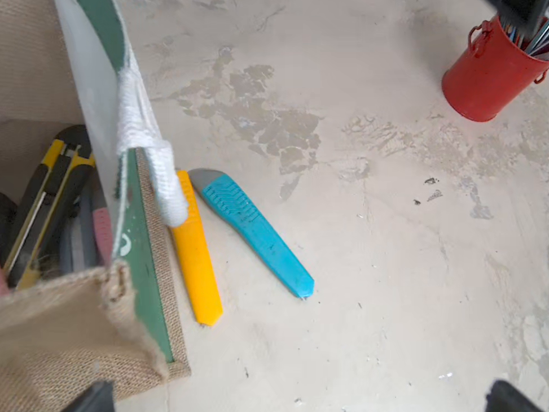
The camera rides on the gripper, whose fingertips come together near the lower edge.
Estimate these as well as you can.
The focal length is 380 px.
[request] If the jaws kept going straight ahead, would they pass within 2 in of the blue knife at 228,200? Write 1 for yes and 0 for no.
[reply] 0
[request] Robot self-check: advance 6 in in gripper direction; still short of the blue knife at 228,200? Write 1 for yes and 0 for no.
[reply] 1
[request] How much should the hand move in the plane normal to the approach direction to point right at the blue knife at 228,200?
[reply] 2.9 in to the left and 3.7 in down
